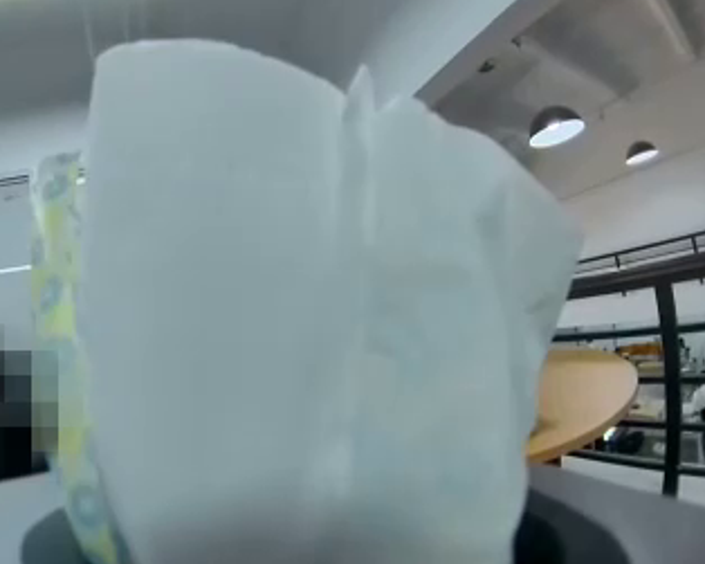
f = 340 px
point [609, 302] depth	496.3 cm
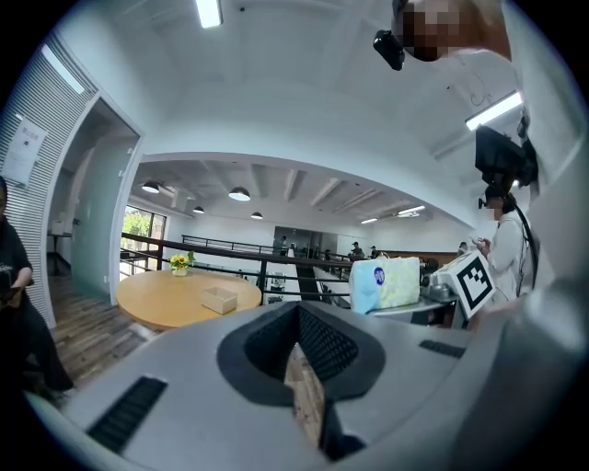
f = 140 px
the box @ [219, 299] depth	56.2 cm
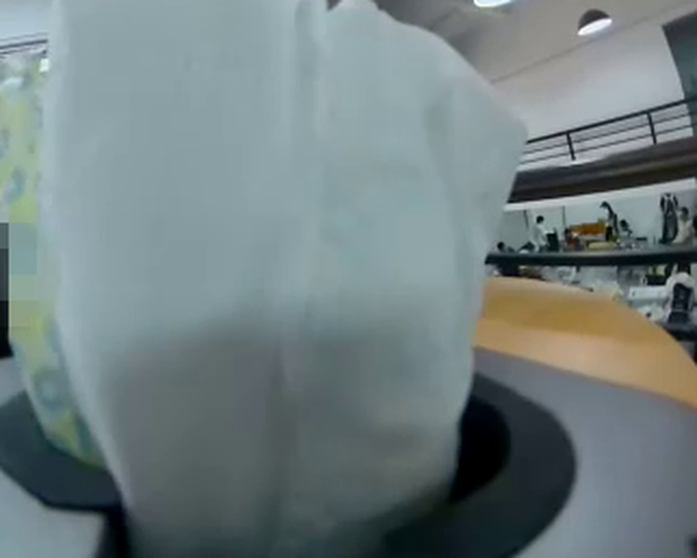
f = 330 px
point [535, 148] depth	487.3 cm
